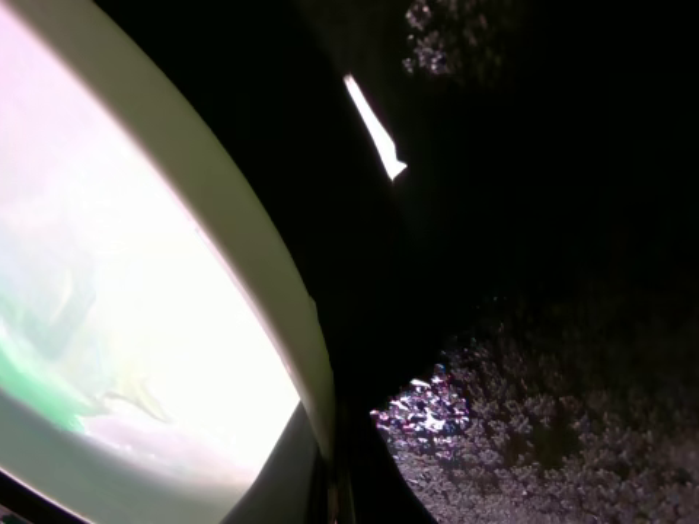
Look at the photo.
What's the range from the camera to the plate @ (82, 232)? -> approx. 96 mm
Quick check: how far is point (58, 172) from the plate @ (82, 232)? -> approx. 14 mm
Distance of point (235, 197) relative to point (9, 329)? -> approx. 114 mm
